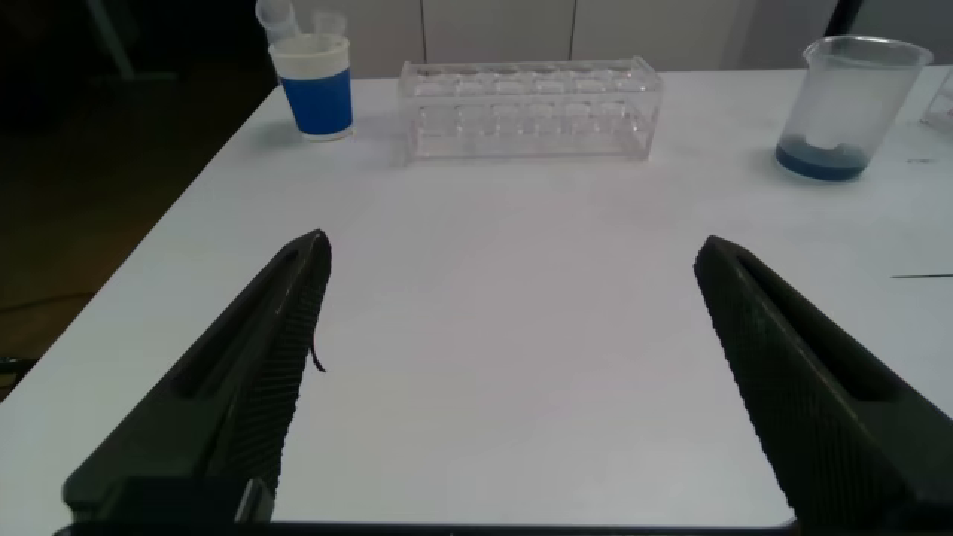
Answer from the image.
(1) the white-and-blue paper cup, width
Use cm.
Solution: ~6.3 cm
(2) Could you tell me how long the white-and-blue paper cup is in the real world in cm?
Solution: ~10.2 cm
